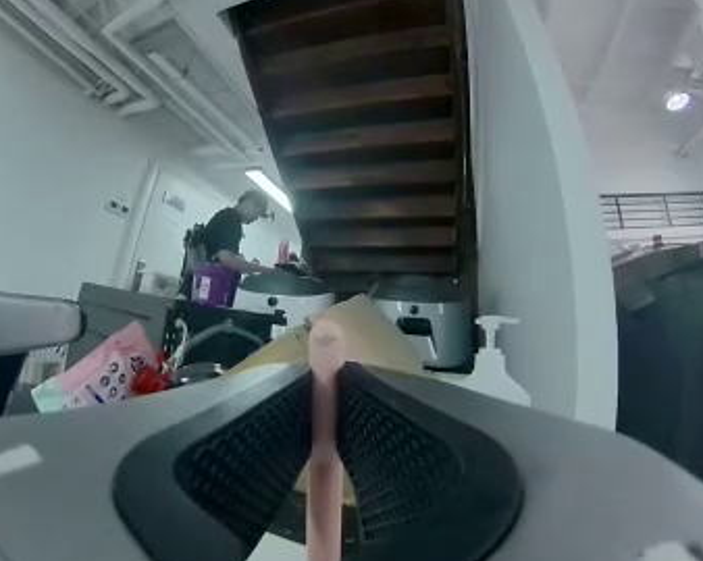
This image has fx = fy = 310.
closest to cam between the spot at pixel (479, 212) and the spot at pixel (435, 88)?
the spot at pixel (435, 88)
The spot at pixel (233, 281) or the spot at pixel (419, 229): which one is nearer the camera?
the spot at pixel (233, 281)
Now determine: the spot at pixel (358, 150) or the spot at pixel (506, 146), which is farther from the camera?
the spot at pixel (358, 150)
